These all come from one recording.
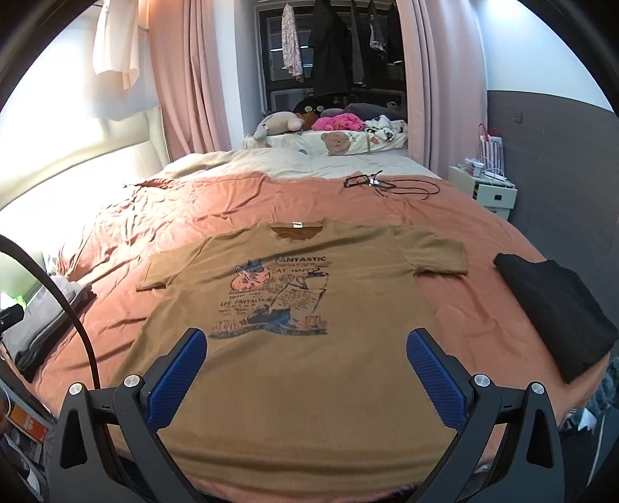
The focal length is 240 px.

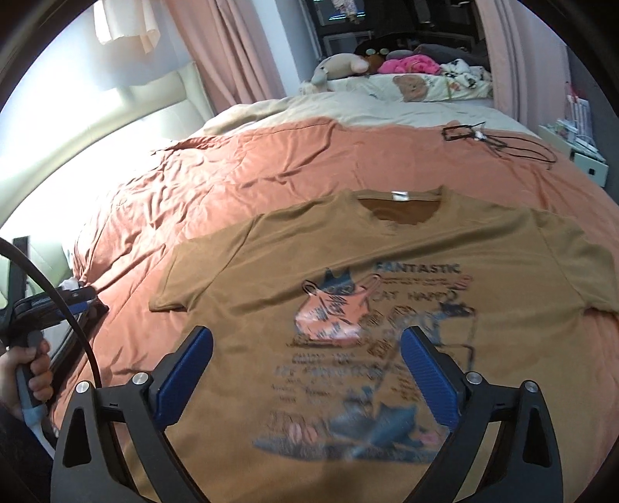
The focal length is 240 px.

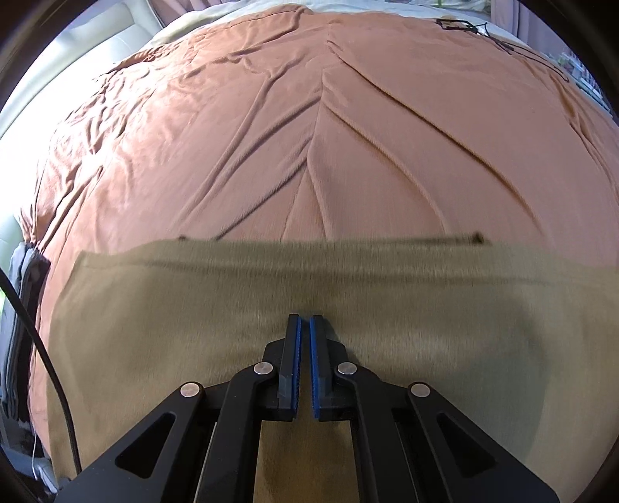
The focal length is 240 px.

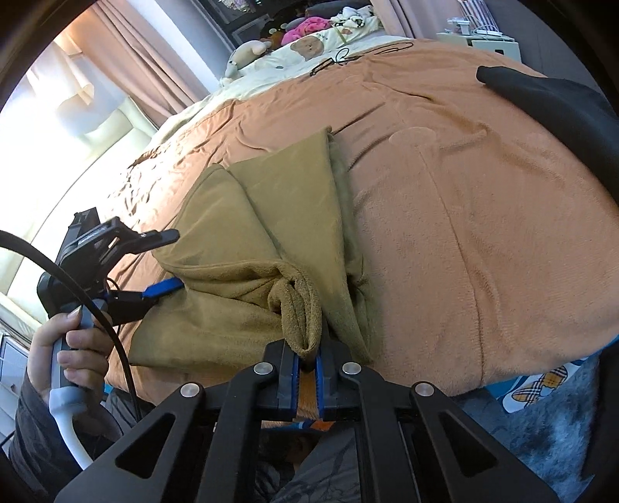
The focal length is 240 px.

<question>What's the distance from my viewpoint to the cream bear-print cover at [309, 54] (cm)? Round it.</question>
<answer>Looks like 113 cm.</answer>
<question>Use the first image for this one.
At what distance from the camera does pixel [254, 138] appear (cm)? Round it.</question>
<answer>Close to 155 cm.</answer>
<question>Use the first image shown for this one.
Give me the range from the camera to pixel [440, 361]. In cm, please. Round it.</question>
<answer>Its depth is about 8 cm.</answer>
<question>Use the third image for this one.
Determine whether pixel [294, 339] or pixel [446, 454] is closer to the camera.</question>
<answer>It's pixel [446, 454].</answer>
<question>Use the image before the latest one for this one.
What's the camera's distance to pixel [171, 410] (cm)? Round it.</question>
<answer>Its depth is about 5 cm.</answer>
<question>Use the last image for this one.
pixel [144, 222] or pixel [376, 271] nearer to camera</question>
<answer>The closer one is pixel [376, 271].</answer>
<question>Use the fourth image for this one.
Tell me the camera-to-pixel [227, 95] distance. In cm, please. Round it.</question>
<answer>I'd estimate 96 cm.</answer>
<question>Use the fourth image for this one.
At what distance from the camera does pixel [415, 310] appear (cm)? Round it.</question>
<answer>Around 18 cm.</answer>
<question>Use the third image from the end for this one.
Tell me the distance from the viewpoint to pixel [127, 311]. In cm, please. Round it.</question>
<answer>That's 36 cm.</answer>
